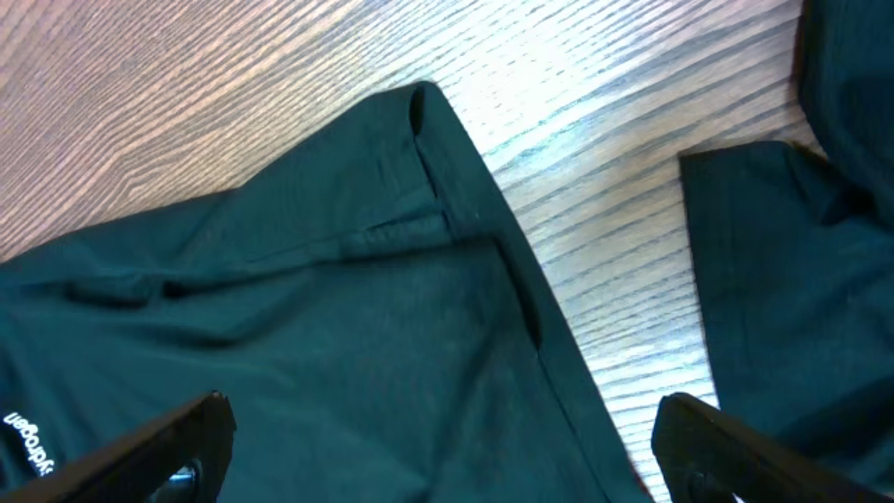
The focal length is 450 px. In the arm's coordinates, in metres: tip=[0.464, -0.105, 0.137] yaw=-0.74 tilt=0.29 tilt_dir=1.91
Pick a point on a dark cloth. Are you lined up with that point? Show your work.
Dark cloth: at (330, 292)
Where the gripper would land: (517, 242)
Gap right in the picture ≈ -0.104 m
Gap up in the picture ≈ -0.038 m
Picture right, in the arm's axes = (cos(yaw), sin(yaw)) = (cos(-0.74), sin(-0.74)) = (0.738, -0.674)
Picture up, in the arm's axes = (-sin(yaw), cos(yaw)) = (0.674, 0.738)
Move = gap right · picture right + gap up · picture up = -0.104 · (0.738, -0.674) + (-0.038) · (0.674, 0.738) = (-0.102, 0.042) m
Goal = tip + move = (0.464, -0.105) + (-0.102, 0.042) = (0.362, -0.063) m
Distance to move = √((-0.102)² + 0.042²) = 0.110 m
Lined up (within 0.02 m)? 0.110 ≥ 0.02, so no
